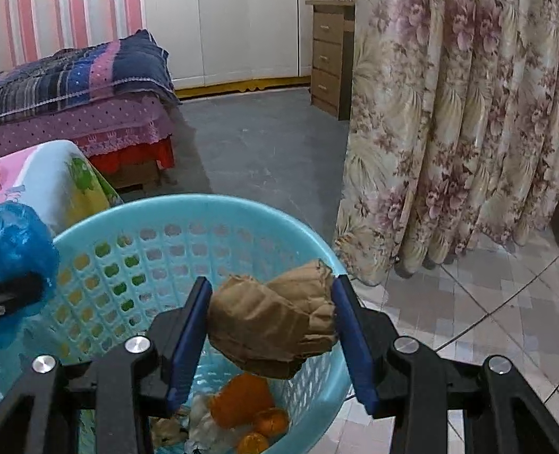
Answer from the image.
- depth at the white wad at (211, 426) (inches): 12
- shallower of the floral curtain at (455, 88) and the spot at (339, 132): floral curtain at (455, 88)
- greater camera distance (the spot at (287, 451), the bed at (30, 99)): bed at (30, 99)
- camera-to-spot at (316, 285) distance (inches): 5
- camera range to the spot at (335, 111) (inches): 76
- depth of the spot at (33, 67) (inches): 51
